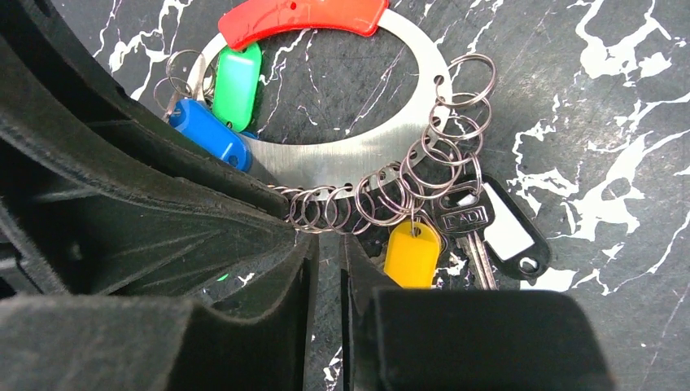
[request] If this image were shown on a transparent display and viewed from its front, is the green key seen at (238, 71) to the left or right of the yellow key seen at (412, 252)?
[reply] left
[request] Were this image turned on its side clockwise, would the blue key seen at (194, 122) be shown above or below the yellow key seen at (412, 252)?
[reply] above
[request] If the green key seen at (238, 71) slid a bit leftward in the camera's view, would the room between it and the gripper become smaller or larger?
[reply] larger
